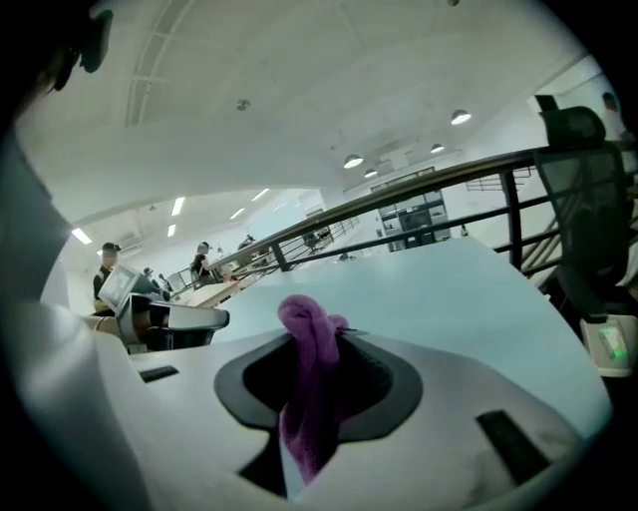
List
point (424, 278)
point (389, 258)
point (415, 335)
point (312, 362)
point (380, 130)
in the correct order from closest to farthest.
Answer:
point (312, 362)
point (415, 335)
point (424, 278)
point (389, 258)
point (380, 130)

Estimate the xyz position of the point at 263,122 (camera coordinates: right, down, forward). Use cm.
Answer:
(-125.7, -283.4, 254.7)

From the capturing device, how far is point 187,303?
3.860ft

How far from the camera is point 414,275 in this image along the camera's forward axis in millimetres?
395

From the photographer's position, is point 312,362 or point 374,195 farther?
point 374,195

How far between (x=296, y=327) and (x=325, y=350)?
0.02 meters

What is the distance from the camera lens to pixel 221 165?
2.20m

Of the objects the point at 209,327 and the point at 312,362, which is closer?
the point at 312,362

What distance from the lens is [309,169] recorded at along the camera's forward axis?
425.1 cm

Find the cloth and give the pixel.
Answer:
(305, 399)

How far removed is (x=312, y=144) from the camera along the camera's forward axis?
3.84 m

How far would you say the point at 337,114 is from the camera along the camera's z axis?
293.6 centimetres

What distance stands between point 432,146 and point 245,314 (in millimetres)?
7222

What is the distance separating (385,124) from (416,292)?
5.39m

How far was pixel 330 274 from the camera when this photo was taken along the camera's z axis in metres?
0.66

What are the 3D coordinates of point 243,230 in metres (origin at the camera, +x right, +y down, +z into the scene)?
(-3.435, -0.993, 6.184)

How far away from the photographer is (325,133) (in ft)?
11.62

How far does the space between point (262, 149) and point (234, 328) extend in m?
3.60
